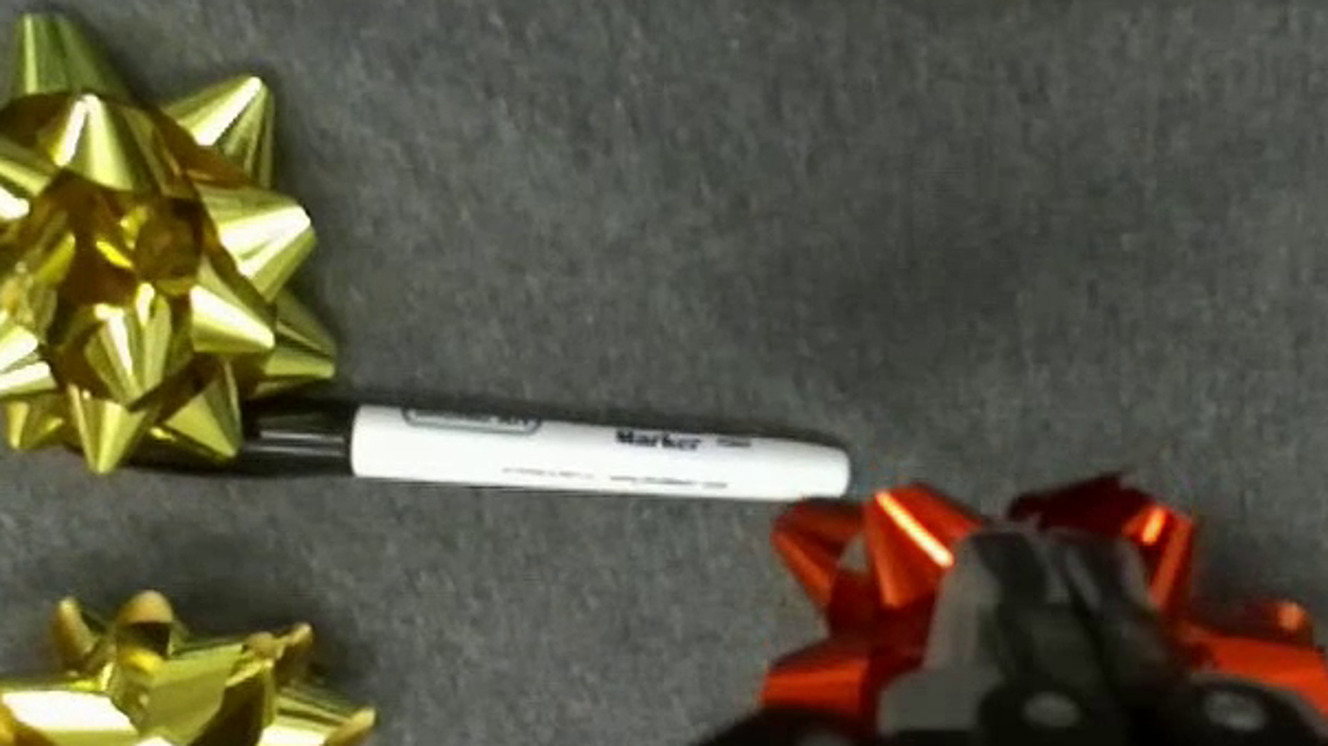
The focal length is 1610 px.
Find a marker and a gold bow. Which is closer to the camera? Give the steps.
Marker: at (335, 436), depth ~ 27.6 cm
Gold bow: at (100, 227), depth ~ 24.2 cm
Depths: 24.2 < 27.6
Closer to the camera: gold bow
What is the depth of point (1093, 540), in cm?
16.4
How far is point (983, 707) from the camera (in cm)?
12.9
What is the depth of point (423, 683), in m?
0.319
